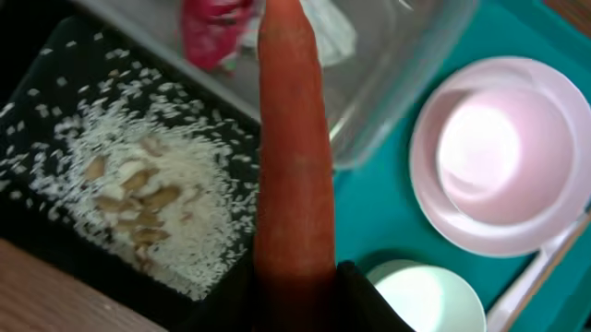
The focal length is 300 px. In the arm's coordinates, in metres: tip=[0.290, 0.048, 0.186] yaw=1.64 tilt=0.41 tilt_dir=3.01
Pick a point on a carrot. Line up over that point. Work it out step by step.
Carrot: at (294, 138)
Spot straight below the gripper: (293, 272)
Gap right in the picture: about -0.001 m
Gap up in the picture: about 0.042 m
Picture right, in the arm's axes = (cos(yaw), sin(yaw)) = (cos(1.64), sin(1.64)) = (-0.069, 0.998)
Picture up, in the arm's axes = (-sin(yaw), cos(yaw)) = (-0.998, -0.069)
Move = gap right * picture right + gap up * picture up = -0.001 * (-0.069, 0.998) + 0.042 * (-0.998, -0.069) = (-0.042, -0.004) m
Target = tip + move = (0.290, 0.048) + (-0.042, -0.004) = (0.248, 0.044) m
Length of the move = sqrt((-0.042)^2 + (-0.004)^2) = 0.042 m
Already lined up (within 0.02 m)? 0.042 >= 0.02, so no
